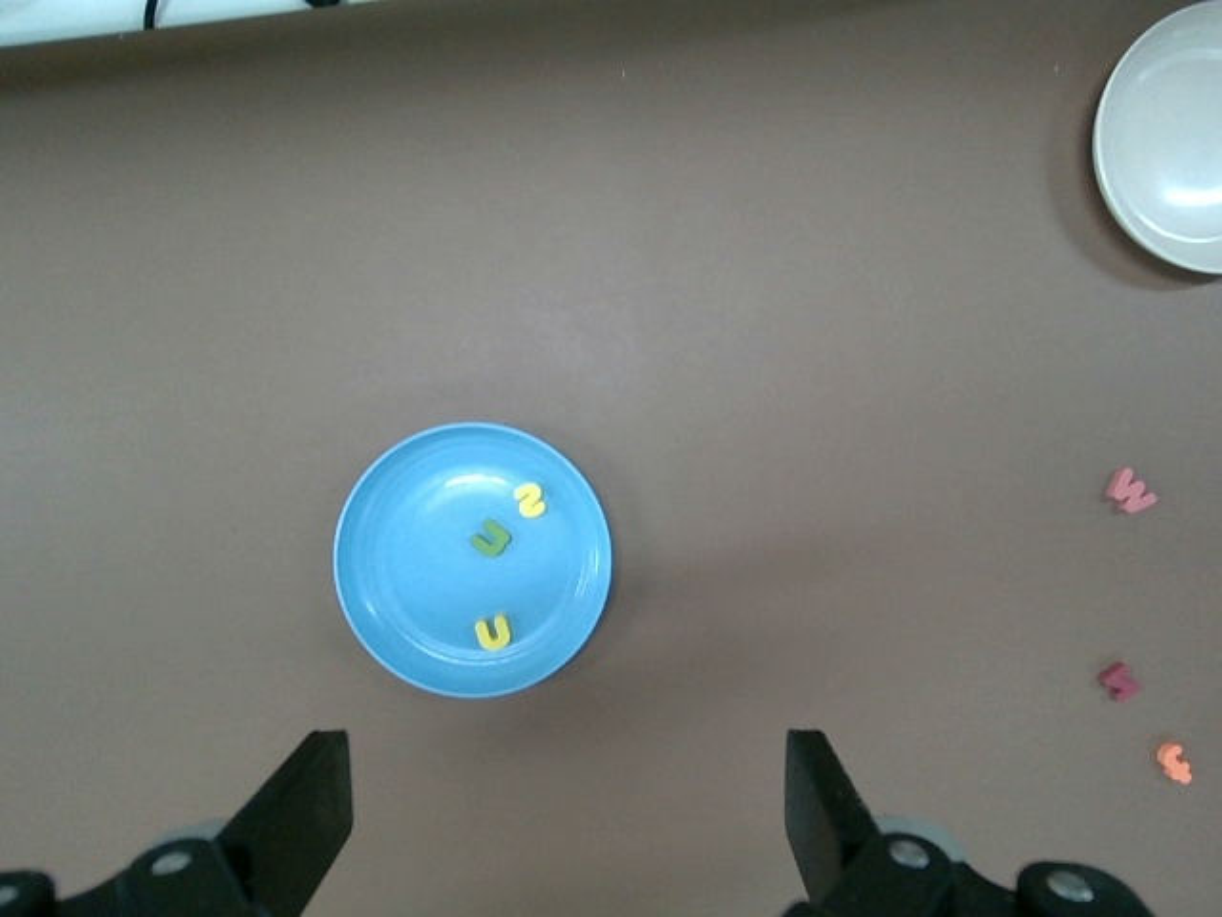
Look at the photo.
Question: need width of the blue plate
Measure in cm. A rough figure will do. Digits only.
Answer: 20

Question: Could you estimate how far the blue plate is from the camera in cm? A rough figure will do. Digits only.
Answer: 54

